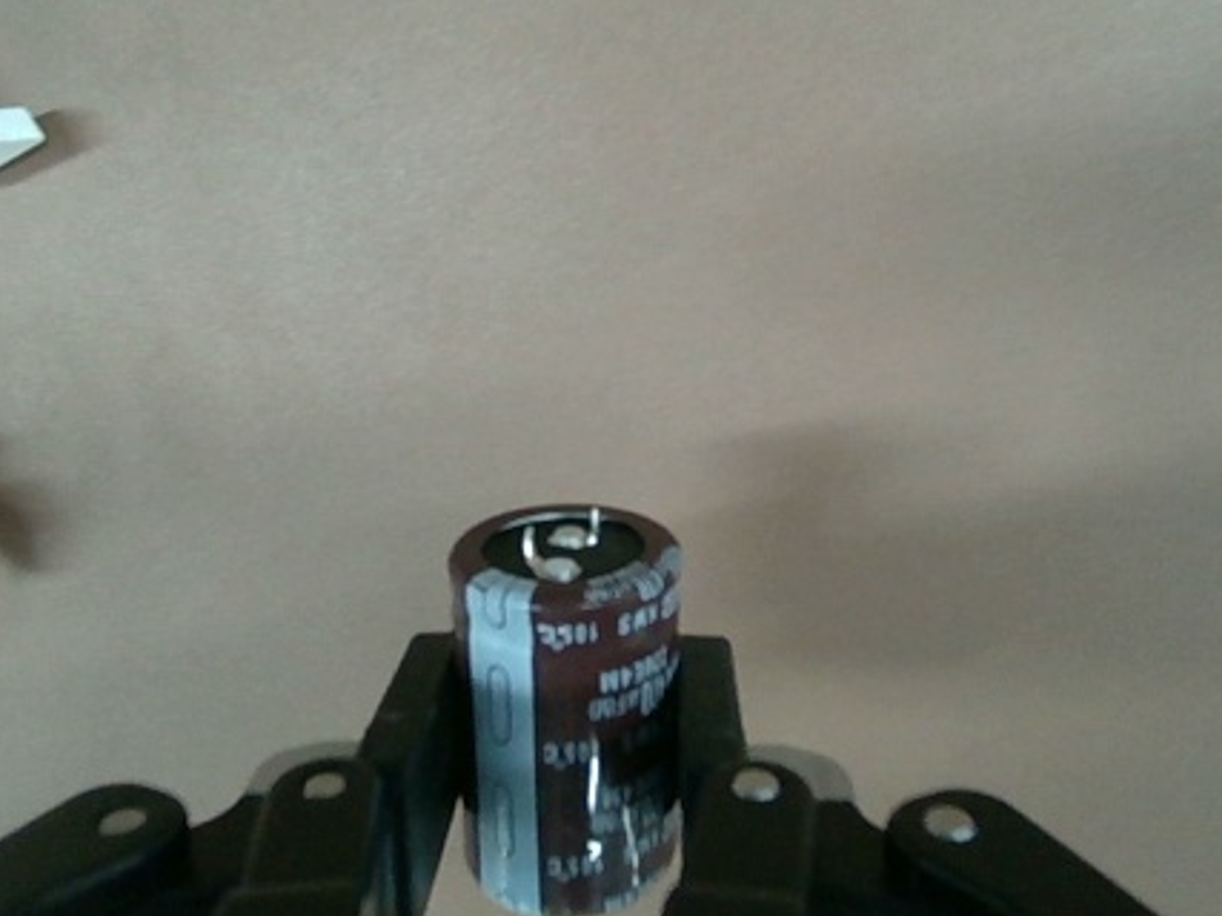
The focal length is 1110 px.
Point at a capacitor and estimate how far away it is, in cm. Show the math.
Pixel: (565, 591)
Opposite edges: (565, 508), (565, 914)
Size in pixels = 914 - 508 = 406 px
True size ~ 5.2 cm
Distance from the camera = focal length * true size / size in pixels = 1110 * 5.2 / 406 = 14.2 cm
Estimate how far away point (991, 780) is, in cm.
21.6
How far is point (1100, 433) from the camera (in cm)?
20.5
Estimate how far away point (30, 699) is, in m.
0.249
